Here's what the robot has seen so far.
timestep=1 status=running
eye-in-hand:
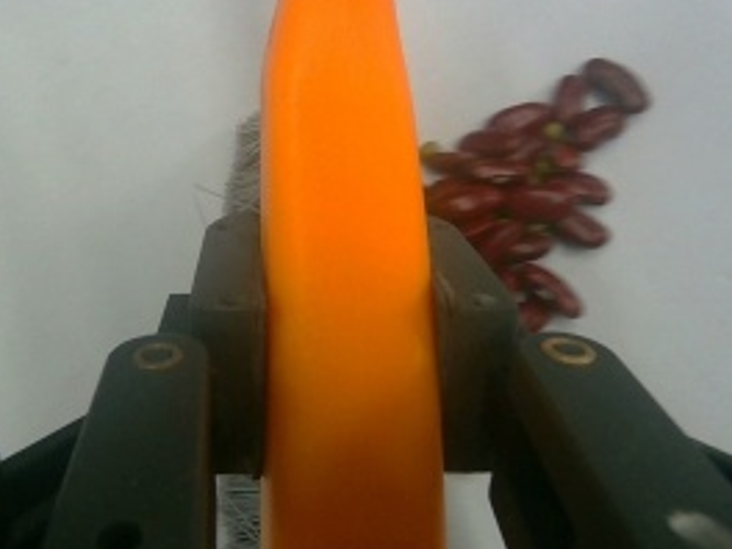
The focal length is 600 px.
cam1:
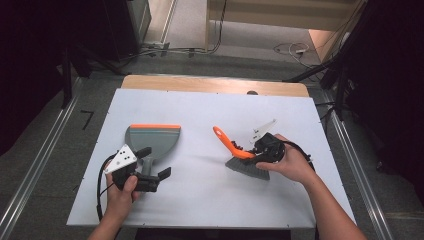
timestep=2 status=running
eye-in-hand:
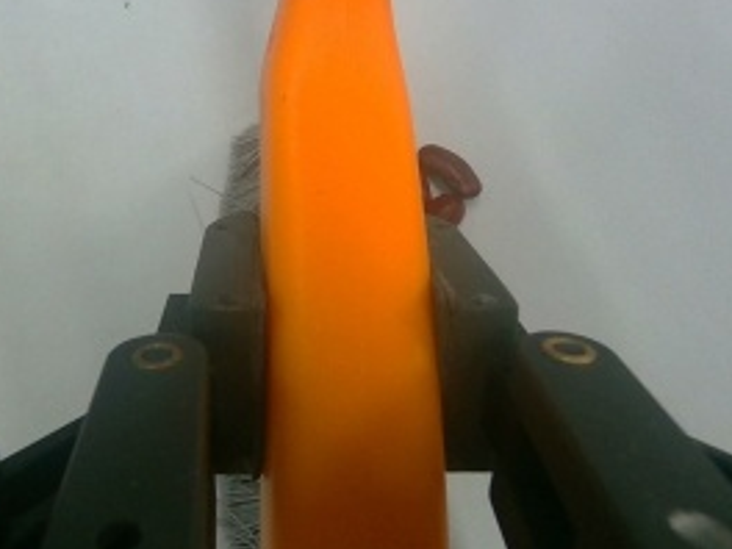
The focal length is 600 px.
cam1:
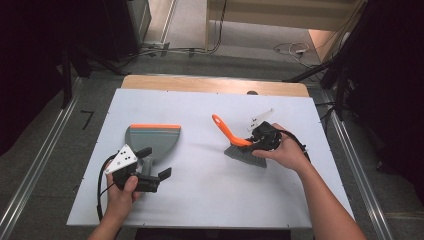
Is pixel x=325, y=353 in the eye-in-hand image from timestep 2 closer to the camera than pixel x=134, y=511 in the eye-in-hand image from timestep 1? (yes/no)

no

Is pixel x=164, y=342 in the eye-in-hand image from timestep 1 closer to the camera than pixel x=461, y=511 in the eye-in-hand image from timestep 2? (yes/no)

yes

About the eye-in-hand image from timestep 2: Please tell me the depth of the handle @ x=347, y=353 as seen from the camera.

0.076 m

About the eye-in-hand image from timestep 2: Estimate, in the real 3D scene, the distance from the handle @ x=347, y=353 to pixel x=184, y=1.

0.132 m

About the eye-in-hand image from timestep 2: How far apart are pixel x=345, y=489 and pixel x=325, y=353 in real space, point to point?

0.016 m

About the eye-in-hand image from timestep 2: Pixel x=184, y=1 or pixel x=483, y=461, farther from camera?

pixel x=184, y=1

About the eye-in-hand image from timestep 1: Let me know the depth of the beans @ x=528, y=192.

0.148 m

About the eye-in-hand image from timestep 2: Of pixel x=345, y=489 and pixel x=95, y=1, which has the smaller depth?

pixel x=345, y=489

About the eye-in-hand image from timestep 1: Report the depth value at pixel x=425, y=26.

0.159 m

